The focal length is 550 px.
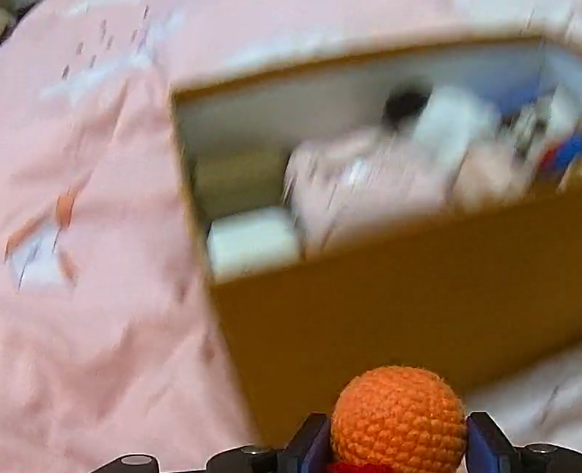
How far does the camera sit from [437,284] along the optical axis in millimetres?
213

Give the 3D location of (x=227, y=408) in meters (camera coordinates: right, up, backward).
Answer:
(-0.035, -0.086, -0.271)

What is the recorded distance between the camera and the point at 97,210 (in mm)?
416

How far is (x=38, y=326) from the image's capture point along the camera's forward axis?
0.302 metres

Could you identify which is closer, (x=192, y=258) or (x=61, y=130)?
(x=192, y=258)

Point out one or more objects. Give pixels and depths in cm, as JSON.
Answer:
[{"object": "orange crochet ball", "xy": [399, 427], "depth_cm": 13.2}, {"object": "open orange box", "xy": [476, 291], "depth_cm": 22.2}]

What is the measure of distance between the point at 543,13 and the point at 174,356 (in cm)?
60.8

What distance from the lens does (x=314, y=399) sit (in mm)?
231

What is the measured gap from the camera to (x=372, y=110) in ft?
1.308

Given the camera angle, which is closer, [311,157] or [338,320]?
[338,320]

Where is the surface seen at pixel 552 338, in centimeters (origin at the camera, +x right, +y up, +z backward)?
(13.4, -5.2, -25.7)

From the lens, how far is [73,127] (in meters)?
0.498

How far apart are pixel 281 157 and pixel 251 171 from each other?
24mm

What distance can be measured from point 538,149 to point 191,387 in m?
0.289

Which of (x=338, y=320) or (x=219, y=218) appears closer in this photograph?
(x=338, y=320)

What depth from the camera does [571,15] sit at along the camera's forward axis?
60.9cm

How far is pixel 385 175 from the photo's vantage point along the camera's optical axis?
0.341m

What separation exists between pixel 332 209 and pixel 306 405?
12.5 cm
